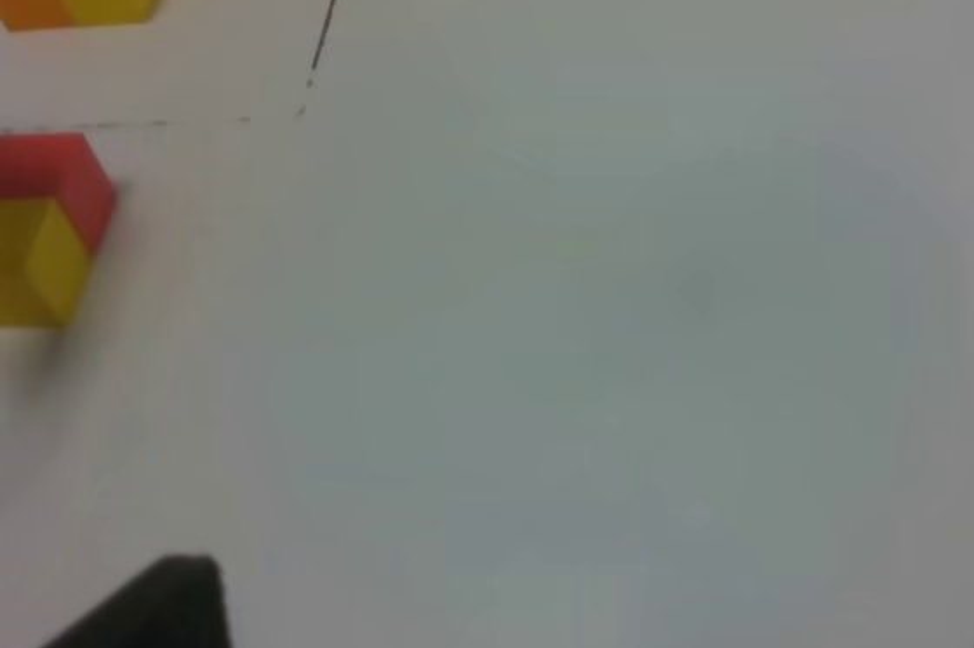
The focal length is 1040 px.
The red cube seen at (x=61, y=169) lies at roughly 0.446 metres from the camera.
The left-right offset of the red cube seen at (x=61, y=169) with respect to the end effector is 0.210 metres to the left.
